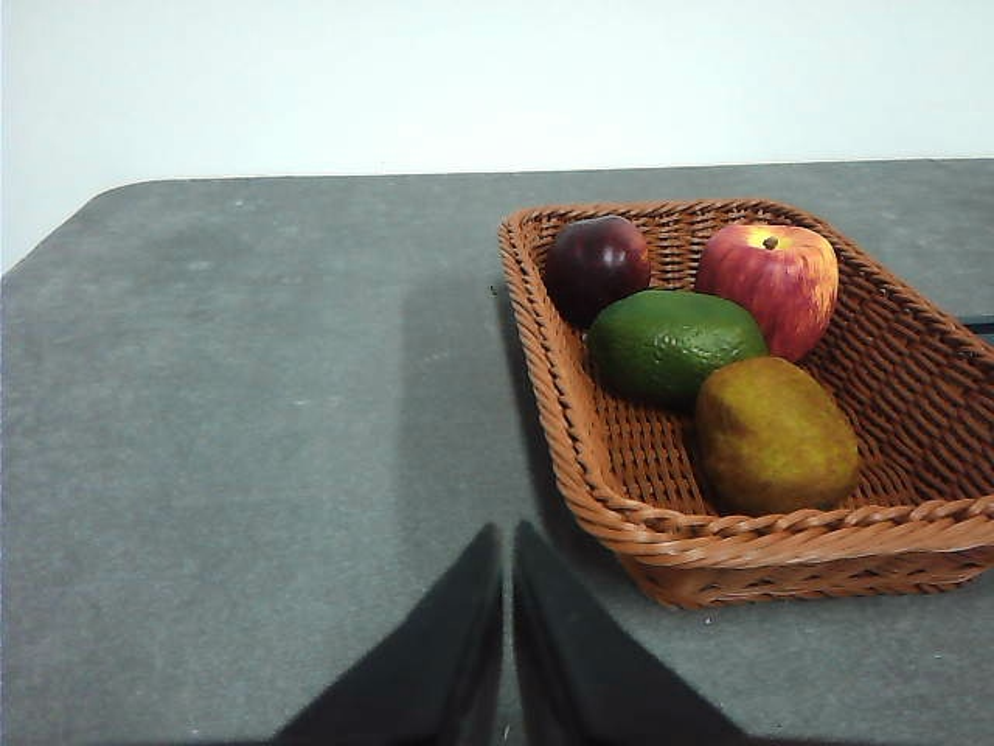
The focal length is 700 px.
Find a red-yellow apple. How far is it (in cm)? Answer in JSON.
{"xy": [771, 282], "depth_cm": 34.1}
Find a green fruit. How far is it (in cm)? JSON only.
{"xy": [671, 341], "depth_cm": 31.5}
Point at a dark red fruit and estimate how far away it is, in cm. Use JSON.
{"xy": [595, 264], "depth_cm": 38.1}
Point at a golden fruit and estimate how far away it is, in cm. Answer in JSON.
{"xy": [774, 437], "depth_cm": 26.1}
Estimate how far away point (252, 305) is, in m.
0.457
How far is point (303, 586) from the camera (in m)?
0.265
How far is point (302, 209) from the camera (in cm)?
61.5
